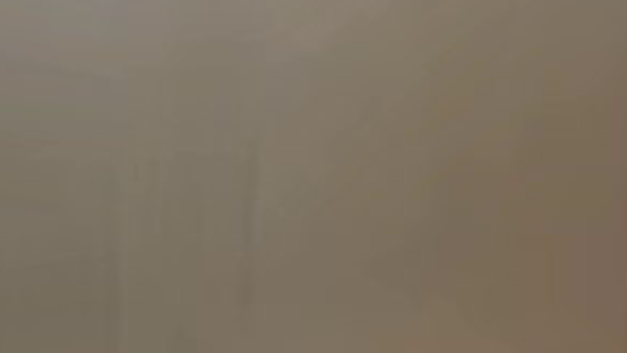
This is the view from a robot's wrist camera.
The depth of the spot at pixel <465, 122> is 84.2 cm.
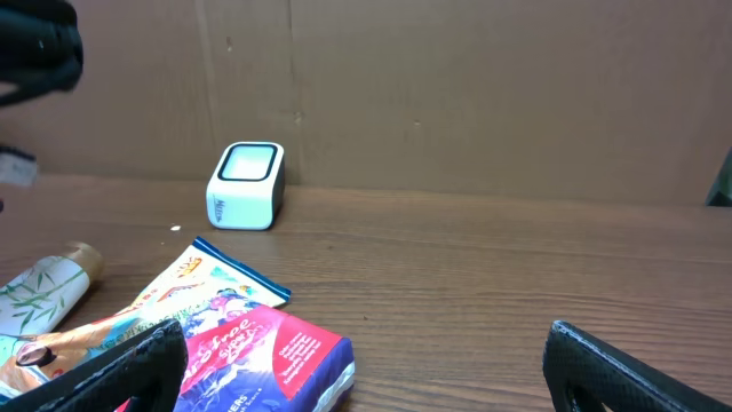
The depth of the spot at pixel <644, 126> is 56.4 cm.
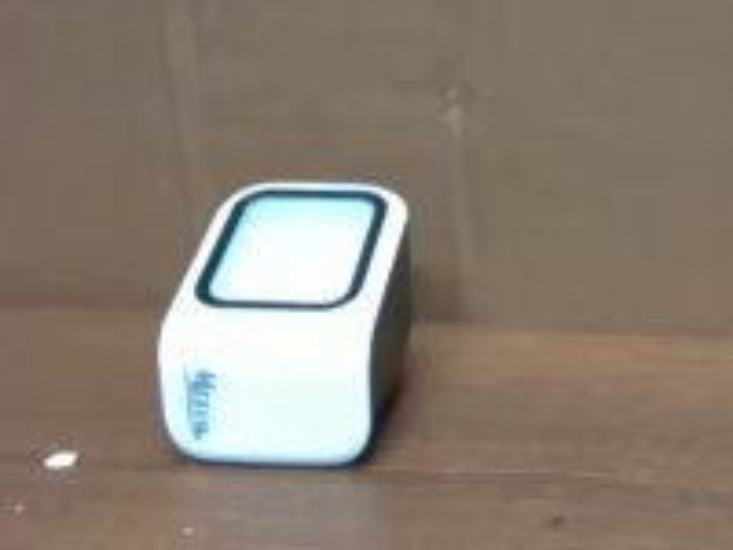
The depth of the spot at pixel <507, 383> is 58.5 cm.
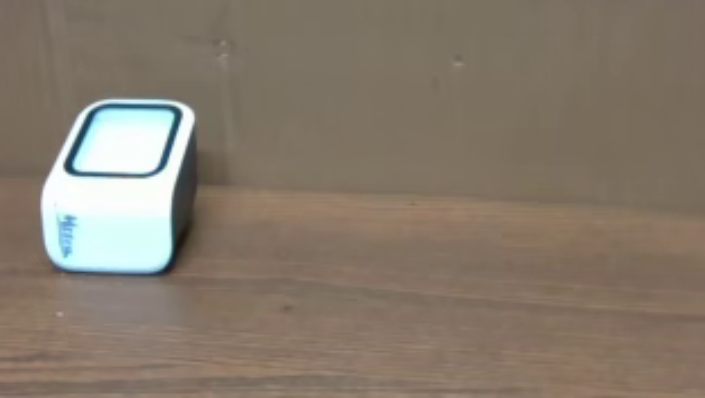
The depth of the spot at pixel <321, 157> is 64.5 cm.
